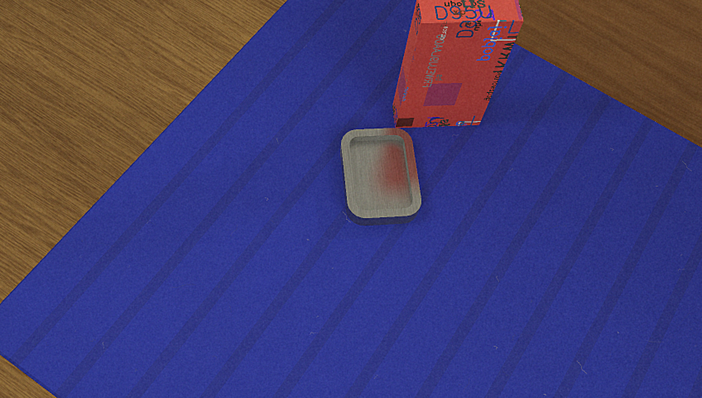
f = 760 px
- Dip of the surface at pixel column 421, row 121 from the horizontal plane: 90 deg
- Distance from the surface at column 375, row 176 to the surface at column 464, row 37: 0.145 metres
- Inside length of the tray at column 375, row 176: 0.071 metres
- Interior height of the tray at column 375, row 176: 0.008 metres
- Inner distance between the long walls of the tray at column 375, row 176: 0.048 metres
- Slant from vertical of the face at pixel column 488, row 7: 90 deg
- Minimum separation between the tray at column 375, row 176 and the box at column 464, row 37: 0.009 metres
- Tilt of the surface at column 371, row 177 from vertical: 90 deg
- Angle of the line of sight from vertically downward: 27 deg
